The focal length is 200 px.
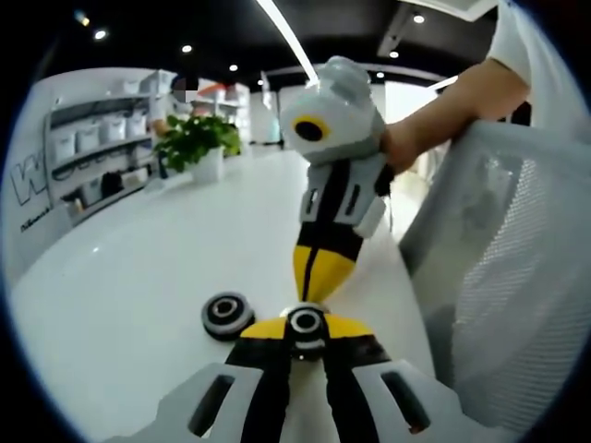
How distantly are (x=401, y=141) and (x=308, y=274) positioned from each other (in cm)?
17.3

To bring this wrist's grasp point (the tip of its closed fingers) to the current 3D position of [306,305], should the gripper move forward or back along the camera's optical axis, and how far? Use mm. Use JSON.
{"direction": "forward", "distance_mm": 23}

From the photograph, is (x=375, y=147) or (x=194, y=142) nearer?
(x=375, y=147)

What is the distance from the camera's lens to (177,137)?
570 mm

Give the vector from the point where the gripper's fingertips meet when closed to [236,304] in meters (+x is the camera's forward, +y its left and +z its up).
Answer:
(0.022, 0.054, -0.001)

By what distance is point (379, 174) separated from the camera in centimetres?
13.9

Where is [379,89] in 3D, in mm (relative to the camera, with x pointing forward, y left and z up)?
(3771, -1962, 3438)

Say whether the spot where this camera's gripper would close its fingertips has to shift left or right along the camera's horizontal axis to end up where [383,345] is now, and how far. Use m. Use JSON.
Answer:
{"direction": "right", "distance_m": 0.056}

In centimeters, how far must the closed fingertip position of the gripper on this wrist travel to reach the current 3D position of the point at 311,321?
1.0

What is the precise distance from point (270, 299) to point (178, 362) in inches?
3.98

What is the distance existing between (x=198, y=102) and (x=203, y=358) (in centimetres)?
352.5

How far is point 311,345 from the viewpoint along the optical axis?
10.7 cm

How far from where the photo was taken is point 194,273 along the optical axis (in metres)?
0.203

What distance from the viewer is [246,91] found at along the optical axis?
405.1cm

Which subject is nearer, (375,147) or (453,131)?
(375,147)

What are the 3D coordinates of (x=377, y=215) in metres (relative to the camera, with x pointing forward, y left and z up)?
(0.137, -0.055, 0.008)

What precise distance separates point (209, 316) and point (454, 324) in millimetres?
210

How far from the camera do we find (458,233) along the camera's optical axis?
0.160m

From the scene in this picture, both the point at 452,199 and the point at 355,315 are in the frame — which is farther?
the point at 452,199

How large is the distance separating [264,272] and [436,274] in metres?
0.190

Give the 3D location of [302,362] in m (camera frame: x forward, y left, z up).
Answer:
(0.111, 0.000, -0.092)

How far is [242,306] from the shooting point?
13.7cm

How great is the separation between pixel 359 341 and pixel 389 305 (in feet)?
0.292

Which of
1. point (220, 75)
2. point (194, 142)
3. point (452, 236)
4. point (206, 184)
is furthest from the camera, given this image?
point (220, 75)

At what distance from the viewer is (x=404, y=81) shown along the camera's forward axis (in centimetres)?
346.2

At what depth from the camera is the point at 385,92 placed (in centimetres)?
376.2

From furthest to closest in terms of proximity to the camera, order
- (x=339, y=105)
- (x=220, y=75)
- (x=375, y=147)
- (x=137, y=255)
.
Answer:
(x=220, y=75) → (x=137, y=255) → (x=375, y=147) → (x=339, y=105)
